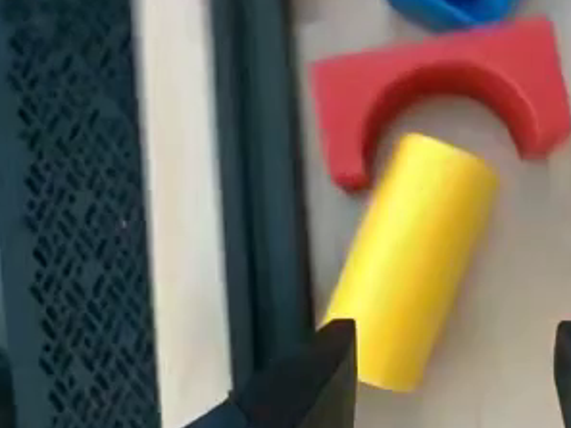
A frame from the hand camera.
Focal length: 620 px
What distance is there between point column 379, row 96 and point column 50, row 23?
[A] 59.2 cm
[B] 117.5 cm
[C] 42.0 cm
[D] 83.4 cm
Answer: [C] 42.0 cm
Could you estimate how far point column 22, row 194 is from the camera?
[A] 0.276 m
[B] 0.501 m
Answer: [B] 0.501 m
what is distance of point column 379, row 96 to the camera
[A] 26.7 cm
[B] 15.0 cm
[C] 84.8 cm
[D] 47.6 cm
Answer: [B] 15.0 cm
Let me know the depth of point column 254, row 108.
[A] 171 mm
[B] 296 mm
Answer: [A] 171 mm
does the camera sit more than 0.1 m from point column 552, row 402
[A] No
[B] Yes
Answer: [B] Yes
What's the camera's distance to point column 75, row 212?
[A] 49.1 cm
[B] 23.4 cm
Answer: [A] 49.1 cm
